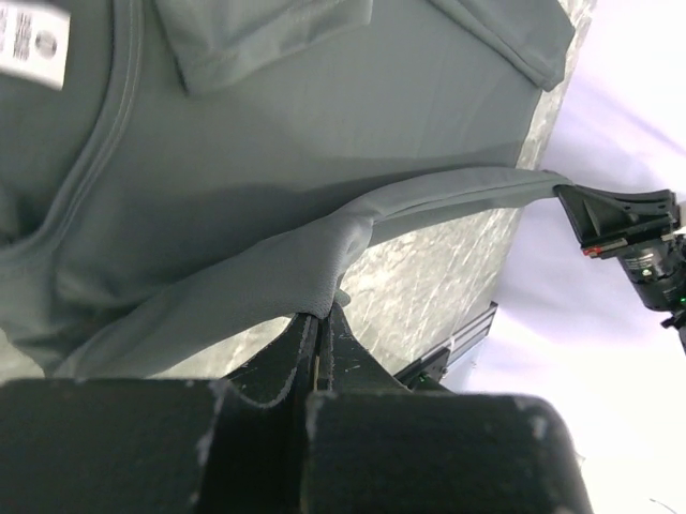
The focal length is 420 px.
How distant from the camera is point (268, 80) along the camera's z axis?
238mm

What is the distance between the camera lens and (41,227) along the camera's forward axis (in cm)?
18.2

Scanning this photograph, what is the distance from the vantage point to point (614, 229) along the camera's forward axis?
499mm

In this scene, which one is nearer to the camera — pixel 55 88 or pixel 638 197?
pixel 55 88

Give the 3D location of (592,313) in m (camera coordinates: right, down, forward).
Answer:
(0.420, 0.090, 0.697)

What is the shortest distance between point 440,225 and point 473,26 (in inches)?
7.98

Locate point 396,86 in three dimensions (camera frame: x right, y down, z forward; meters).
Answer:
(0.042, -0.134, 0.322)

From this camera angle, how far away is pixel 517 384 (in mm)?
819

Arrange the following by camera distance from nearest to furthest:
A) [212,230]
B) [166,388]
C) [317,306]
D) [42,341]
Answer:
1. [166,388]
2. [317,306]
3. [42,341]
4. [212,230]

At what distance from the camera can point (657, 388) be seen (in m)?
0.659

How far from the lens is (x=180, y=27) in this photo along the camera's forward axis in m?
0.187

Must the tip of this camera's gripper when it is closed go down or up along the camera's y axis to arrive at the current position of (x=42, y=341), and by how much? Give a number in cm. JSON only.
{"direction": "down", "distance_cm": 2.2}

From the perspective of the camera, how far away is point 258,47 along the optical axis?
21.5cm

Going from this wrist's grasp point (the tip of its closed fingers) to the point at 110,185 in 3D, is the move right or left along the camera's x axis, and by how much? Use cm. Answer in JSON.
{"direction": "left", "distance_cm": 10.3}

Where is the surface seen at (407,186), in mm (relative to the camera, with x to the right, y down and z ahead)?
(57, -63, 361)

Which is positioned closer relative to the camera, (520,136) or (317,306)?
(317,306)

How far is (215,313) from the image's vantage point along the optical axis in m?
0.198

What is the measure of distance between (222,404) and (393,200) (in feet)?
1.031

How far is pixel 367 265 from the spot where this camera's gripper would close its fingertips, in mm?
249

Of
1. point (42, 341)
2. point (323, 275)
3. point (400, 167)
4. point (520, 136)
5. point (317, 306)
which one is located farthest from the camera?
point (520, 136)

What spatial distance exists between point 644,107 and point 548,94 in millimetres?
147

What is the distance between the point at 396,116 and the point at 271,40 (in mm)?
141

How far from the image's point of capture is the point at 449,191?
1.275 feet

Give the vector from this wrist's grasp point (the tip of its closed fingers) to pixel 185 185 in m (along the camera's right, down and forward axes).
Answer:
(-0.078, -0.058, 0.077)

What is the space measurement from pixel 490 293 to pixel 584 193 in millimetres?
287

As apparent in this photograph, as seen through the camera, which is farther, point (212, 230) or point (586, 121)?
point (586, 121)

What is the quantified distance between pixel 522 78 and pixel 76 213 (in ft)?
1.585
